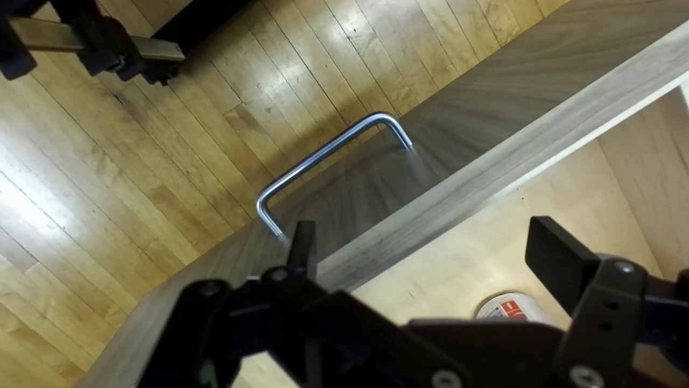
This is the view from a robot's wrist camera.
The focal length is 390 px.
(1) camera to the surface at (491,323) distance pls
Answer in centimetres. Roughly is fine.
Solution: 10
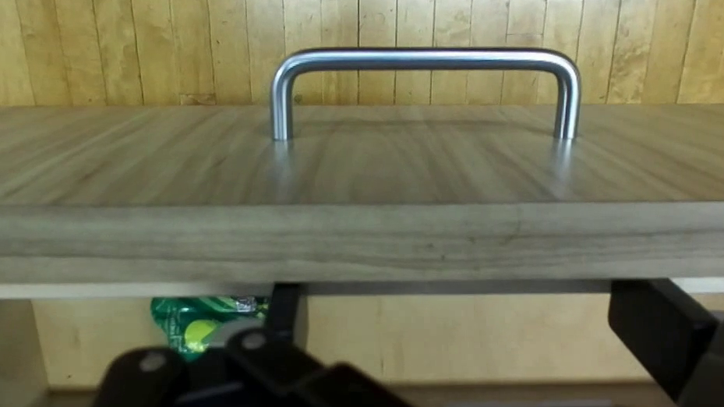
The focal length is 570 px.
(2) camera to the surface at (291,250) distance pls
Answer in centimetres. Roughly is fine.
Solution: 14
